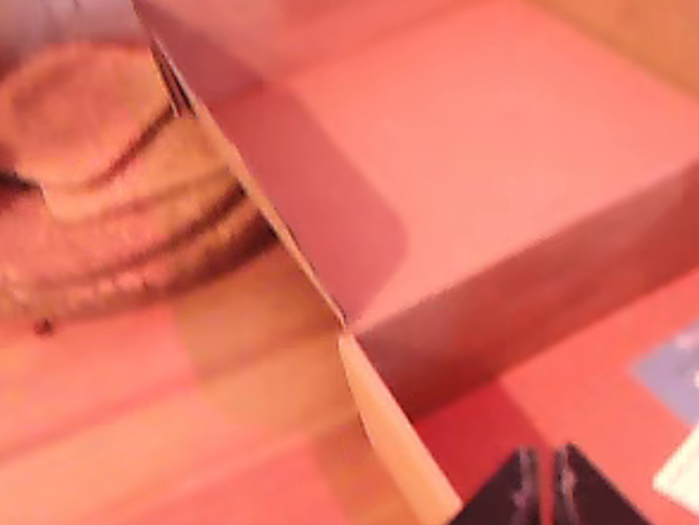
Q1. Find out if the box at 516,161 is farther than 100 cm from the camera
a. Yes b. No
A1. b

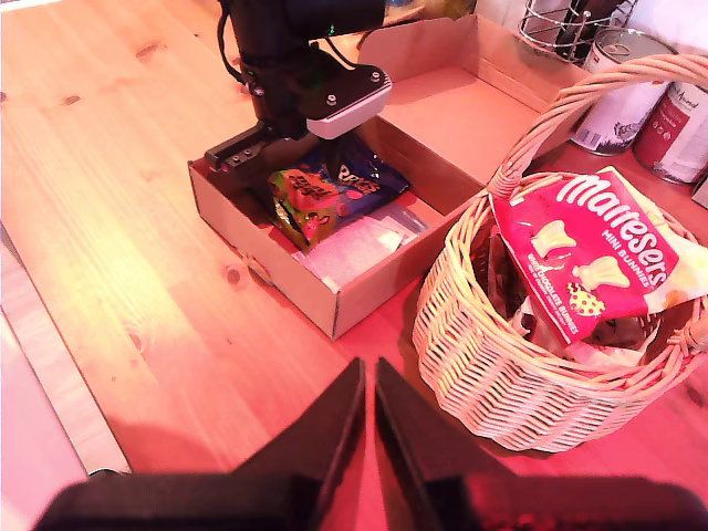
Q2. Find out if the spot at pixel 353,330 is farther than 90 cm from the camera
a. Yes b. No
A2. b

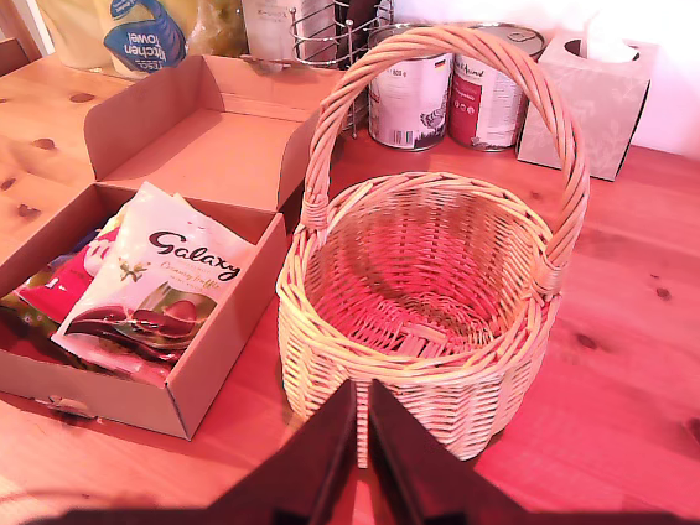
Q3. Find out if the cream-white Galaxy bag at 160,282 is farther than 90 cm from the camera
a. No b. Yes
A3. a

